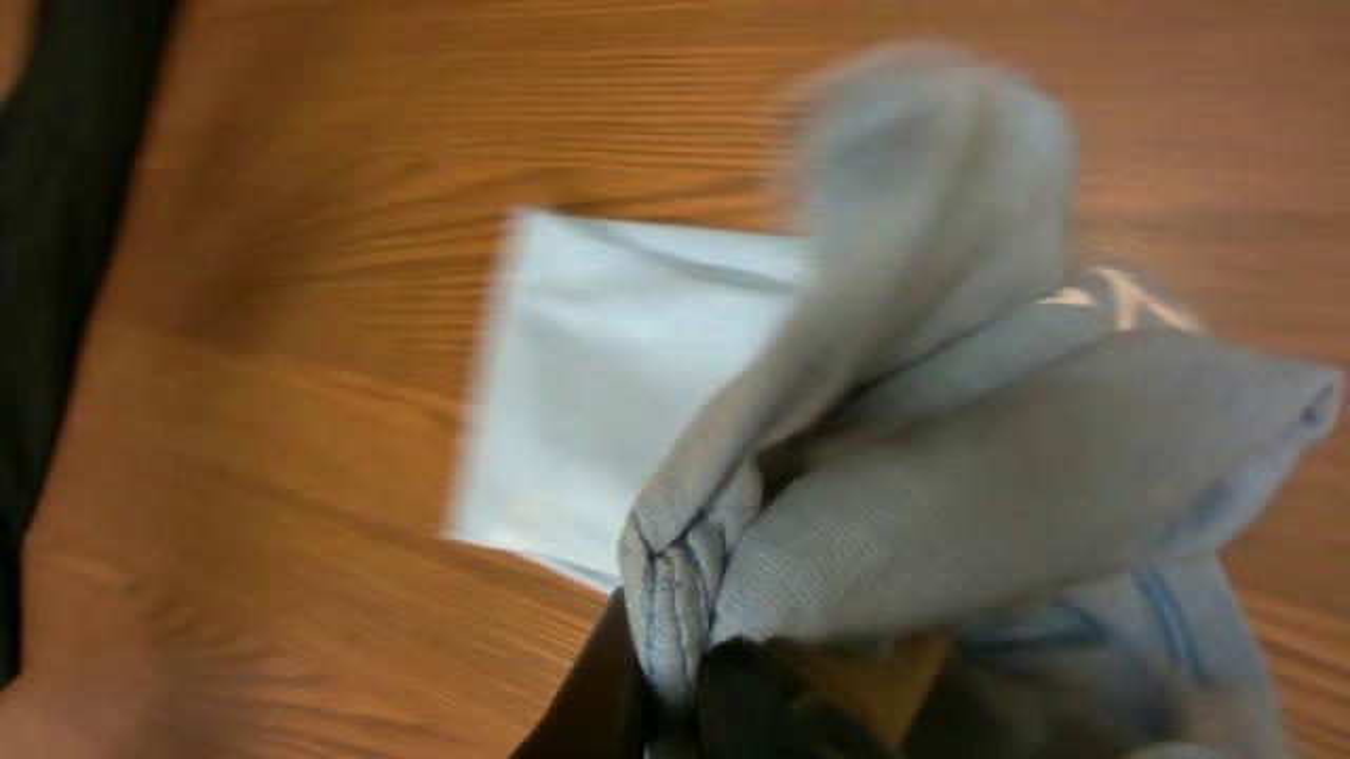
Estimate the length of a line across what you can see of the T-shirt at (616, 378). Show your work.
Actual size ≈ 16.4 cm
Edge pixels: (557, 570), (664, 226)
Size in the image = √((664 - 557)² + (570 - 226)²) = 360 px
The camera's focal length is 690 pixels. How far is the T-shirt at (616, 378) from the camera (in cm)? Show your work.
Depth = focal length × actual size / size in the image = 690 × 16.4 / 360 = 31.4 cm
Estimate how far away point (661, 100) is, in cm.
30.5
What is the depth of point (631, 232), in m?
0.31
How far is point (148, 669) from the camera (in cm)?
44.1
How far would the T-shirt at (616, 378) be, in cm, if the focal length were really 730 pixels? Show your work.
Depth = focal length × actual size / size in the image = 730 × 16.4 / 360 = 33.3 cm
